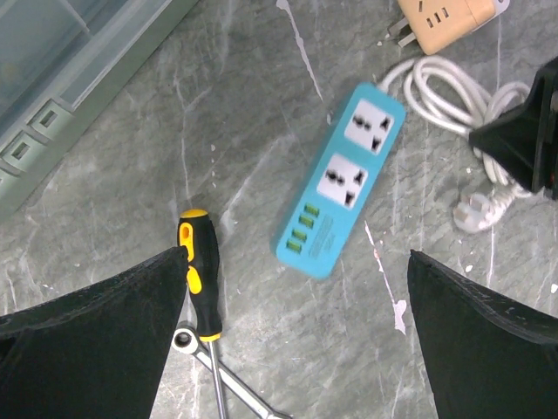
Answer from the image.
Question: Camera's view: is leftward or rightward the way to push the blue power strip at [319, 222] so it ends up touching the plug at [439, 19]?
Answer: Rightward

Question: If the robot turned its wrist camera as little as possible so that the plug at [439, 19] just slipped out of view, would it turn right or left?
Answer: Left

